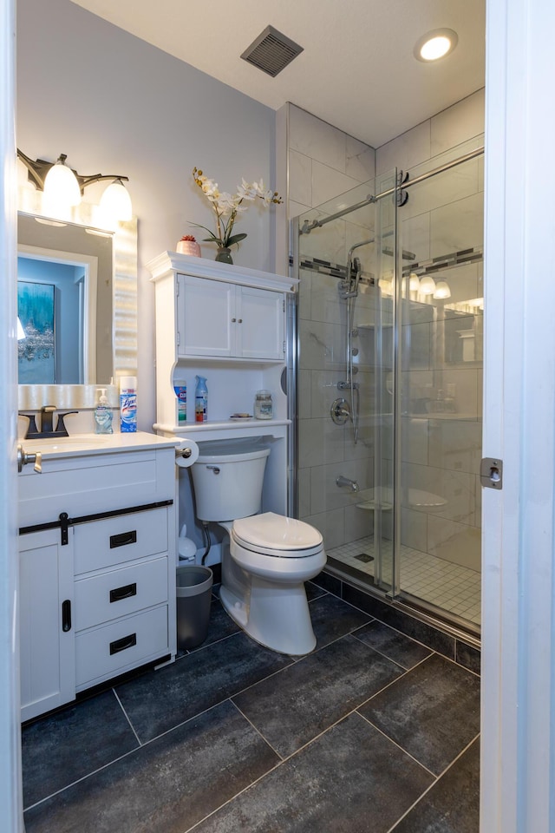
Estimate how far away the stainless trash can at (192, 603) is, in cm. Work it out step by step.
Edge pixels: (194, 564), (194, 649)
True span ≈ 35.0 cm
Apparent span = 649 − 564 = 85 px
Focal length ≈ 430 px
Distance = focal length × true span / apparent span = 430 × 35.0 / 85 = 177.1 cm
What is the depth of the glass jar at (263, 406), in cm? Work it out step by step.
Edge pixels: (263, 390), (263, 419)
True span ≈ 16.1 cm
Apparent span = 419 − 390 = 29 px
Distance = focal length × true span / apparent span = 430 × 16.1 / 29 = 238.7 cm
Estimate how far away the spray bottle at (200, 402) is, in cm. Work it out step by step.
Edge pixels: (201, 376), (201, 422)
True span ≈ 23.4 cm
Apparent span = 422 − 376 = 46 px
Distance = focal length × true span / apparent span = 430 × 23.4 / 46 = 218.7 cm
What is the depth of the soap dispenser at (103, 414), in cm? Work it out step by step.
Edge pixels: (103, 388), (103, 434)
True span ≈ 20.1 cm
Apparent span = 434 − 388 = 46 px
Distance = focal length × true span / apparent span = 430 × 20.1 / 46 = 187.9 cm
